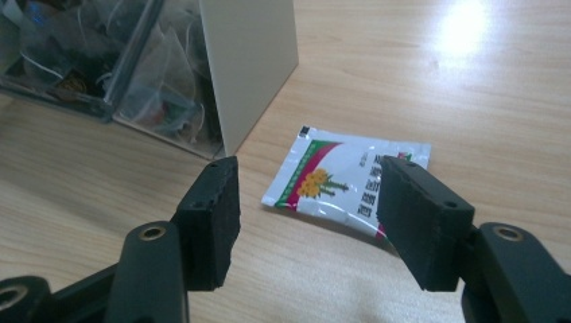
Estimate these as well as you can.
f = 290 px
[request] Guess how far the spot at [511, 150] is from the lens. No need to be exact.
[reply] It's 0.18 metres away.
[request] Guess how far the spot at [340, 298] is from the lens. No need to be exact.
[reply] It's 0.14 metres away.
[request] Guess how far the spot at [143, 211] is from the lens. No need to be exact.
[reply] It's 0.19 metres away.
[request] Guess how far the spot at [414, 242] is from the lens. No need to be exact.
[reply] It's 0.08 metres away.
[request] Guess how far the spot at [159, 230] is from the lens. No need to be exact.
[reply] It's 0.07 metres away.
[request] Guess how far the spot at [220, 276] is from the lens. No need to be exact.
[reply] It's 0.08 metres away.
